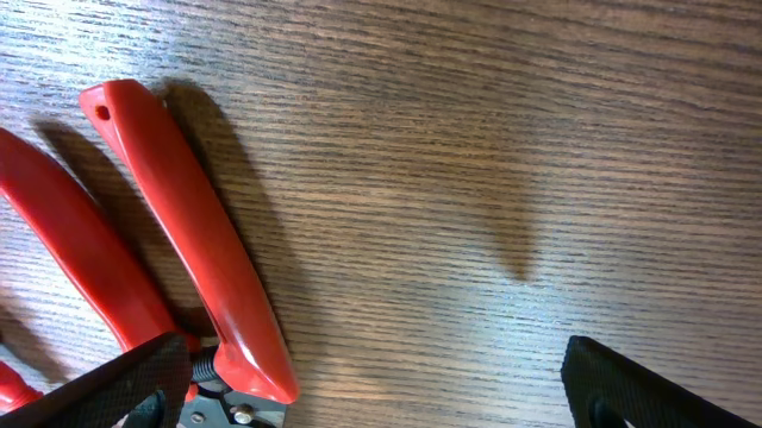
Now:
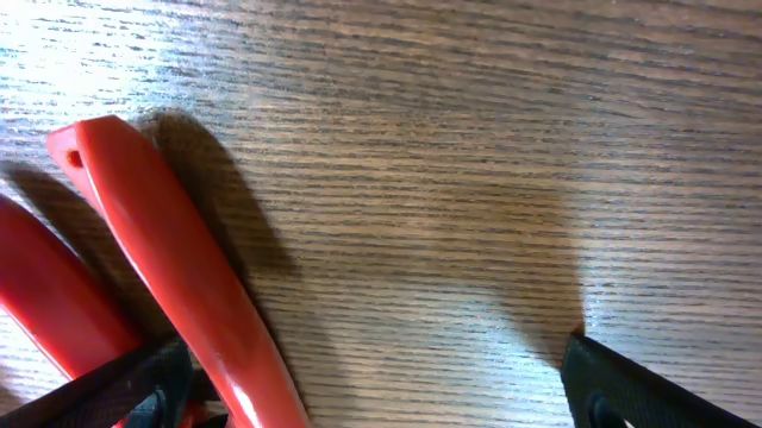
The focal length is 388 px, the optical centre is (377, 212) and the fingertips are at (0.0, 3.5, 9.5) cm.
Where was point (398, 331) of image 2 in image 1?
[363, 286]
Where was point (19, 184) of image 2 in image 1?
[45, 134]
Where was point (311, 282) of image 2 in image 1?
[290, 240]
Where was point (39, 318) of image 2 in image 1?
[69, 249]
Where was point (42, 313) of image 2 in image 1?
[72, 244]
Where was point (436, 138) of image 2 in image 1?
[393, 123]
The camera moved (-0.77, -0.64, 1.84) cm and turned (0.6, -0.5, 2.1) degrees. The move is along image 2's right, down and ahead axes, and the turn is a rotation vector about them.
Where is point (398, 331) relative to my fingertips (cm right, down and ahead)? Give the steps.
In image 1: (363, 286)
Lens distortion: small
Corrected for the turn = (363, 286) rotated by (-0.6, 0.5, -2.1) degrees = (369, 291)
Disparity in y = 291 - 331 = -40 px
Pixels from centre = 291 - 212 = 79 px
Depth = (focal length · move down - pixels from centre · move ahead) / disparity = (388 · (-0.64) - 79 · 1.84) / (-40) = (-248.32 - 145.36) / (-40) = -393.68 / (-40) = 9.8 cm
Right of the camera = (x - centre x) · depth / focal length = (398 - 377) · 9.8 / 388 = 0.5 cm
Down from the camera = (y - centre y) · depth / focal length = (331 - 212) · 9.8 / 388 = 3.0 cm
From the fingertips = (right, down, depth) - fingertips = (0.5, 3.0, 9.8) - (0.0, 3.5, 9.5) = (0.5, -0.5, 0.3) cm
Between the fingers? maybe
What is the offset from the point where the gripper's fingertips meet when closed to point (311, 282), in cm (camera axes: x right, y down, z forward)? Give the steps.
In image 1: (290, 240)
Lens distortion: small
Corrected for the turn = (290, 240) rotated by (-0.6, 0.5, -2.1) degrees = (295, 247)
Disparity in y = 247 - 282 = -35 px
Pixels from centre = 247 - 212 = 35 px
Depth = (focal length · move down - pixels from centre · move ahead) / disparity = (388 · (-0.64) - 35 · 1.84) / (-35) = (-248.32 - 64.4) / (-35) = -312.72 / (-35) = 8.9 cm
Right of the camera = (x - centre x) · depth / focal length = (311 - 377) · 8.9 / 388 = -1.5 cm
Down from the camera = (y - centre y) · depth / focal length = (282 - 212) · 8.9 / 388 = 1.6 cm
From the fingertips = (right, down, depth) - fingertips = (-1.5, 1.6, 8.9) - (0.0, 3.5, 9.5) = (-1.5, -1.9, -0.6) cm
Between the fingers? no
